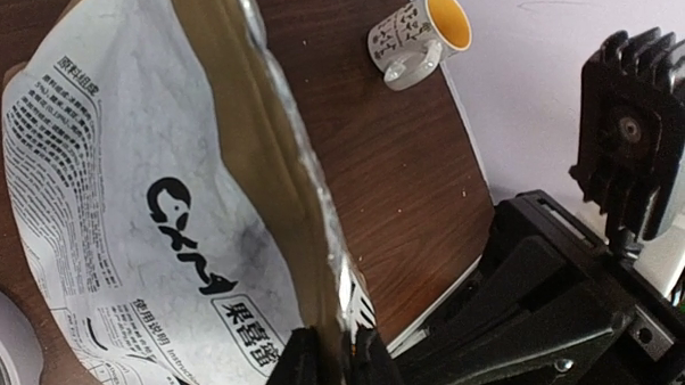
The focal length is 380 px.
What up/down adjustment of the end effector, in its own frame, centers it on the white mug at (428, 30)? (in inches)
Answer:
1.4 in up.
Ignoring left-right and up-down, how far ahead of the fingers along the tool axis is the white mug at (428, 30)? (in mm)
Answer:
Approximately 384 mm.
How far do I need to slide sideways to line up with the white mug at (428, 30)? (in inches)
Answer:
4.3 in to the right.
